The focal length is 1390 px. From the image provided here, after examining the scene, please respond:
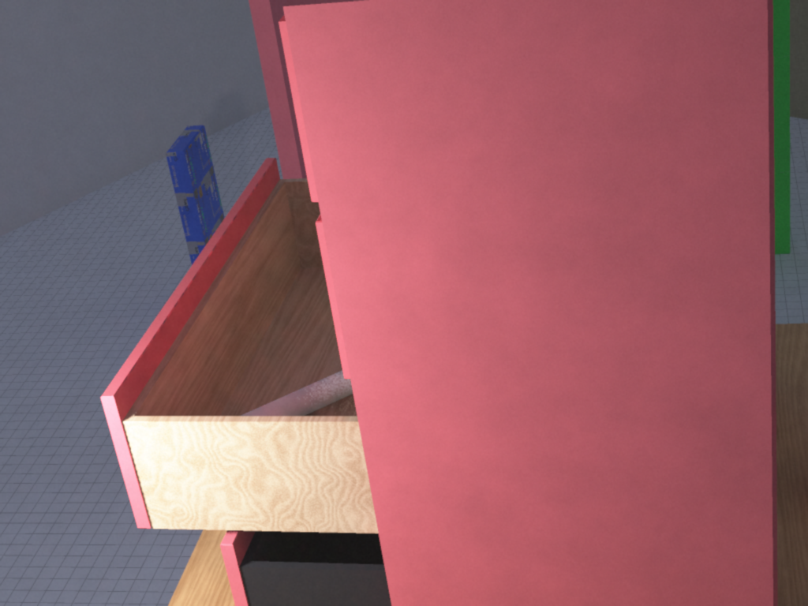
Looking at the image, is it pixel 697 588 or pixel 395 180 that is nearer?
pixel 395 180

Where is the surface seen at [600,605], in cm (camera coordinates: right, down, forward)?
(16.0, 24.7, 113.1)

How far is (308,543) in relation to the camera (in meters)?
1.385

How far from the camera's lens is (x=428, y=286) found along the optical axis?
3.320 feet

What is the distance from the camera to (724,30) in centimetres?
87.5

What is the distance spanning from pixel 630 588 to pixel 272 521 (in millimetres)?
305

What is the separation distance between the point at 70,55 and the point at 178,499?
363.2 cm

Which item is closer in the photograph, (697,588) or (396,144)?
(396,144)

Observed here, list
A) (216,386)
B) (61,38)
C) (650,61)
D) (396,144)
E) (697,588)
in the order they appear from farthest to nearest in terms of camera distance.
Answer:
(61,38)
(216,386)
(697,588)
(396,144)
(650,61)

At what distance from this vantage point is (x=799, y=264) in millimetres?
3660

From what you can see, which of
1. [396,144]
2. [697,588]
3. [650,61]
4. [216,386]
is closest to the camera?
[650,61]

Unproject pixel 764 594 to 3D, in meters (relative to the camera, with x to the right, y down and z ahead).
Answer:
(0.283, 0.229, 1.092)

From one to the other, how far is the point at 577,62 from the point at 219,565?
0.737m

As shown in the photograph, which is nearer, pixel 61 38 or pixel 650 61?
pixel 650 61

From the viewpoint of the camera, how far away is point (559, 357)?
102.0 cm

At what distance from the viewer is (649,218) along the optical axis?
95.0 cm

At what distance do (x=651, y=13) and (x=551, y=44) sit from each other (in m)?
0.067

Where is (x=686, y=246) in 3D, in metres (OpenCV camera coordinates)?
(0.195, -0.039, 0.955)

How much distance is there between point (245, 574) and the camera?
1.220 m

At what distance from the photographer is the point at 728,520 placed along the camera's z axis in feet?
3.487

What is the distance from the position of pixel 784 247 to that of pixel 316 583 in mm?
2755

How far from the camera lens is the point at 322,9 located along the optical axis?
922 mm

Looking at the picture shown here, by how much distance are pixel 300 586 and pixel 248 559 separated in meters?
0.053
